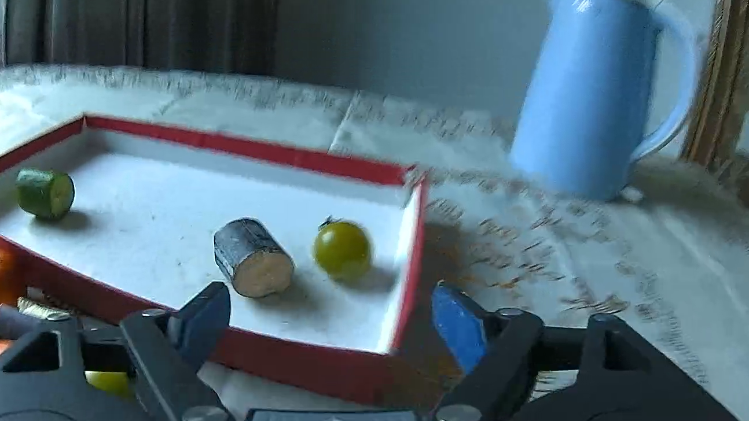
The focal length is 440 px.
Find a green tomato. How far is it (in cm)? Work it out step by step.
Position in the image: (341, 246)
Edges: (342, 220), (342, 281)
Span in the image = 281 − 220 = 61 px
True span ≈ 3.5 cm
Depth = focal length × true span / span in the image = 440 × 3.5 / 61 = 25.2 cm
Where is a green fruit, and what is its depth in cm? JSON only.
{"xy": [45, 194], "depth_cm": 25.1}
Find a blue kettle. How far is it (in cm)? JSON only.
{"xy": [579, 139], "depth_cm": 40.1}
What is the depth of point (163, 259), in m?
0.25
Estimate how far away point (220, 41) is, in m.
1.24
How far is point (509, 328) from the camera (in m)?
0.09
